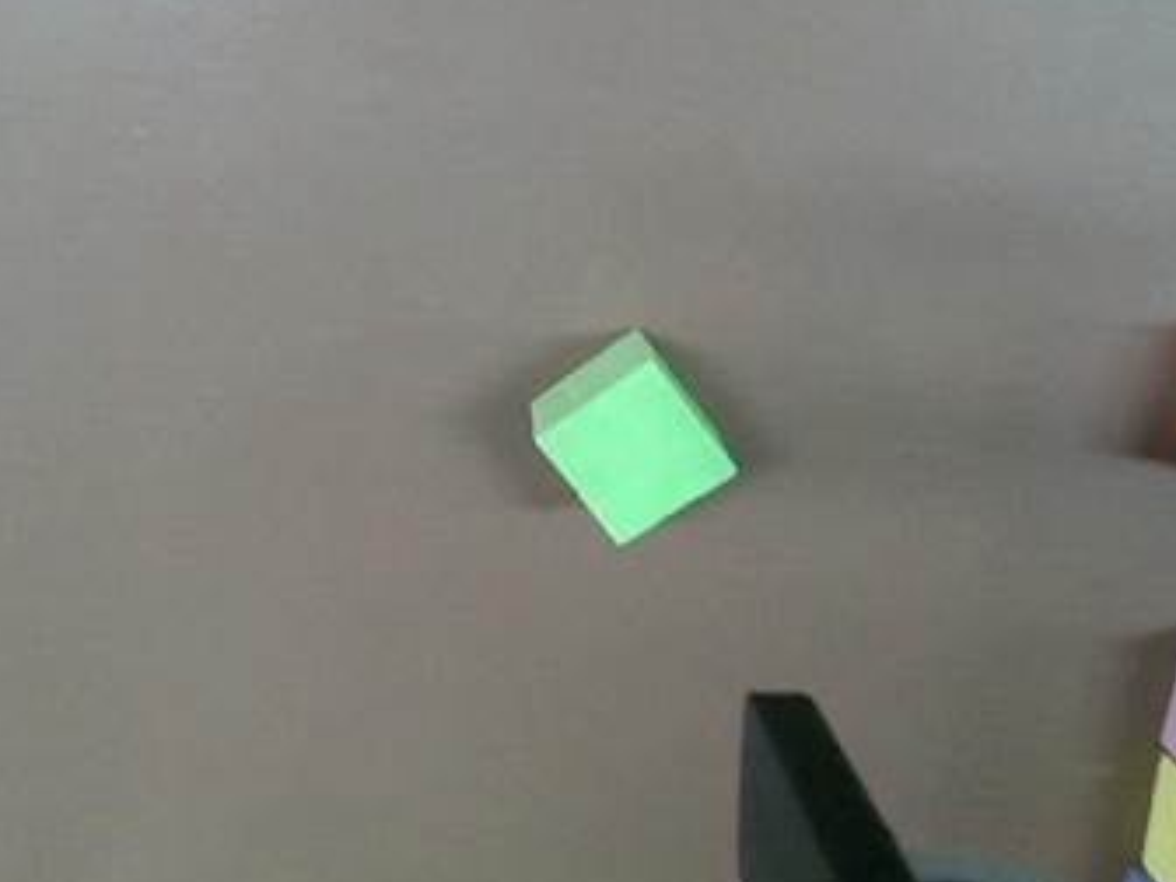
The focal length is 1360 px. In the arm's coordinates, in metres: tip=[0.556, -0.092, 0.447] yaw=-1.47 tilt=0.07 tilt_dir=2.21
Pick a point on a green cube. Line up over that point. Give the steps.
Green cube: pixel (624, 435)
Going straight down, the gripper lands at: (473, 260)
Error right in the image: about 0.064 m
Error up in the image: about -0.067 m
Image right, in the arm's axes = (cos(yaw), sin(yaw)) = (cos(-1.47), sin(-1.47)) = (0.101, -0.995)
Image up, in the arm's axes = (-sin(yaw), cos(yaw)) = (0.995, 0.101)
Move = error right * image right + error up * image up = 0.064 * (0.101, -0.995) + (-0.067) * (0.995, 0.101) = (-0.060, -0.070) m
Target = tip + move = (0.556, -0.092) + (-0.060, -0.070) = (0.496, -0.162) m
Distance to move = sqrt((-0.060)^2 + (-0.070)^2) = 0.092 m
Lined up to begin with (within 0.02 m)? 0.092 >= 0.02, so no
